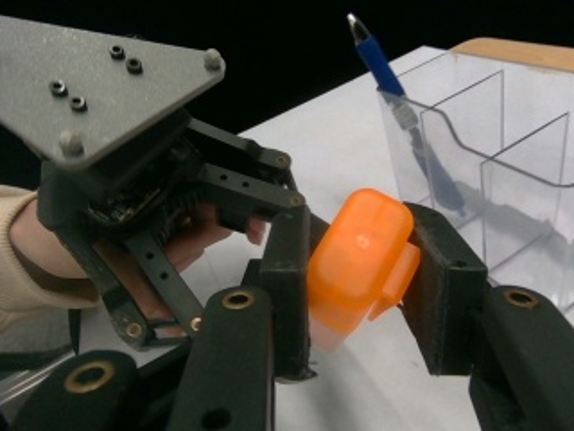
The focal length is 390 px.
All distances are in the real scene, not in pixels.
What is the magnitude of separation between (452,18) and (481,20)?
4.26 inches

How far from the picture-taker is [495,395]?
0.216 feet

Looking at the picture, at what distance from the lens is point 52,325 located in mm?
1380

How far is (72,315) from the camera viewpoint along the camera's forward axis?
1.107 feet

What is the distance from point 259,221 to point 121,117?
84mm

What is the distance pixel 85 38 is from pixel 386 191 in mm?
240

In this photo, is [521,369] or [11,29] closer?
[521,369]

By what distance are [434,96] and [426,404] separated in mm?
182

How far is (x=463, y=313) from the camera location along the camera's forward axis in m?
0.073

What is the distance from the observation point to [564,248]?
15.8cm

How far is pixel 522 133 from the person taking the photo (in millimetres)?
216

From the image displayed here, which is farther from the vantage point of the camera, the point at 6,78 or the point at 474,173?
the point at 474,173

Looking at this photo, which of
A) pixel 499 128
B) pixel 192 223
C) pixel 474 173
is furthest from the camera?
pixel 499 128

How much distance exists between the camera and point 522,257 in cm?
18.1

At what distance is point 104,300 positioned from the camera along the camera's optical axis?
150 millimetres

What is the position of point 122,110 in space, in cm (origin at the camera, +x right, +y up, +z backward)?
(-5.3, 3.5, -13.3)

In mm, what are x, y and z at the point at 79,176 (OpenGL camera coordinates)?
(-77, 15, -153)
